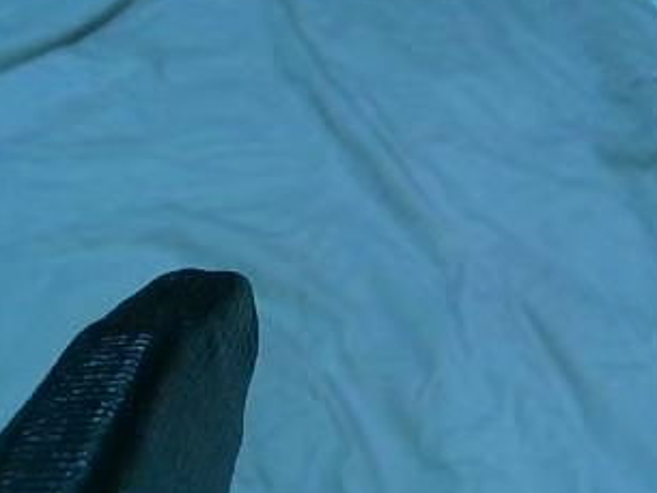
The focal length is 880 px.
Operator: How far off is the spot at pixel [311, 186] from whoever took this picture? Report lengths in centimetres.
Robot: About 68.4 cm.
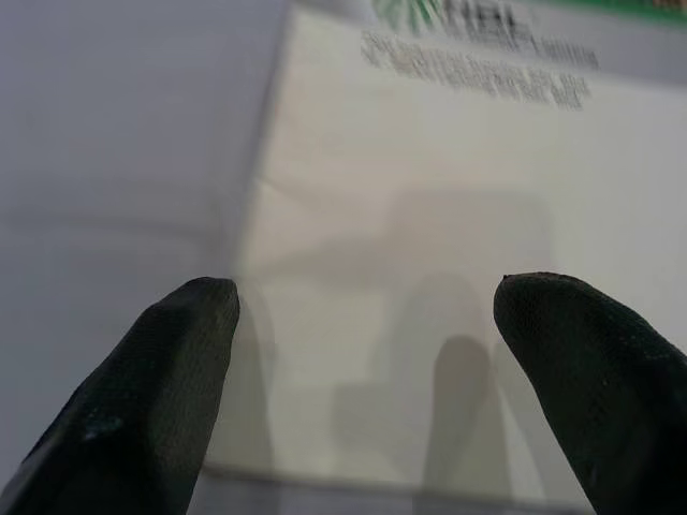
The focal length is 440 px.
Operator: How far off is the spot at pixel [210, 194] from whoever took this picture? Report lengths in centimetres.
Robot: About 12.2 cm.
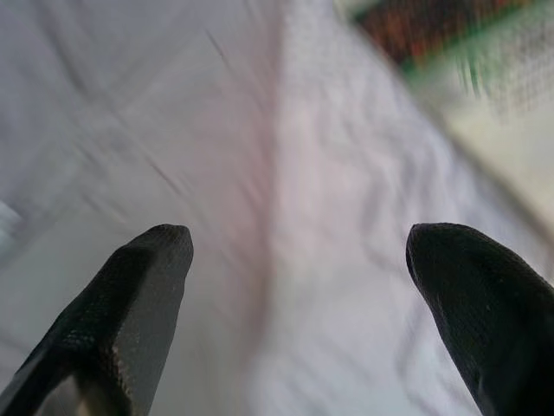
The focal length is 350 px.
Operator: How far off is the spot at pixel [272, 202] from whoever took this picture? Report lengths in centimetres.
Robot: About 20.6 cm.
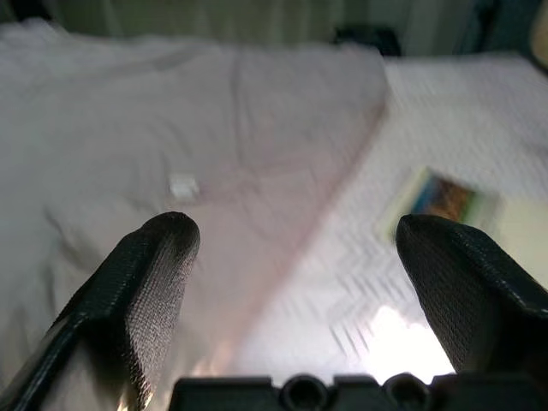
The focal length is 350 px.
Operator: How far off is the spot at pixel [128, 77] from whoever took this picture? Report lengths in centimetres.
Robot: About 95.0 cm.
